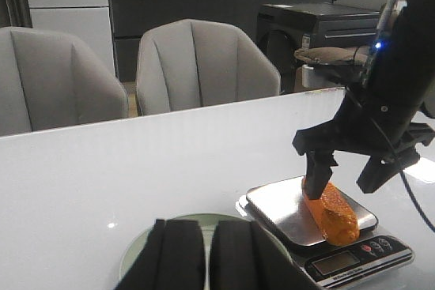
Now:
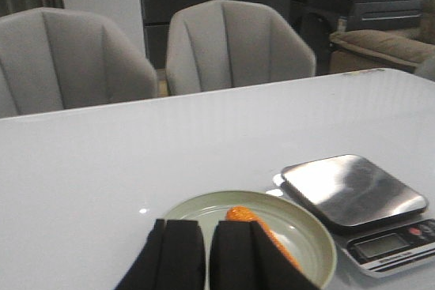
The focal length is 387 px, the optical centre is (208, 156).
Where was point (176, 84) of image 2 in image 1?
[146, 102]
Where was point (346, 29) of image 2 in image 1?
[310, 46]
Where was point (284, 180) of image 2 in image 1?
[248, 201]
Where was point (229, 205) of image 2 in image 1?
hidden
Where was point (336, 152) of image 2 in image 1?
[297, 170]
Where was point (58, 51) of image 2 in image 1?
[26, 70]
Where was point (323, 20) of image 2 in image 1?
[288, 37]
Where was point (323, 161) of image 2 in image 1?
[284, 182]
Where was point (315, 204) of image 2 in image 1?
[277, 224]
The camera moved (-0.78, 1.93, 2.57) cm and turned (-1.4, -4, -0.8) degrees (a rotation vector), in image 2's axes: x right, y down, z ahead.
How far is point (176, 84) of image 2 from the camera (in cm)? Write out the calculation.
Match in image 1: (146, 102)
Lens distortion: small
Corrected for the turn = (146, 102) rotated by (1.4, 4, 0.8) degrees = (174, 92)
Disparity in y = 92 - 84 = 8 px, too small to triangulate
Depth ~ 111.9 cm
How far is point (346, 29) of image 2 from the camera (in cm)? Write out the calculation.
Match in image 1: (310, 46)
Lens distortion: small
Corrected for the turn = (310, 46) rotated by (1.4, 4, 0.8) degrees = (342, 35)
Disparity in y = 35 - 29 = 6 px, too small to triangulate
Depth ~ 195.9 cm
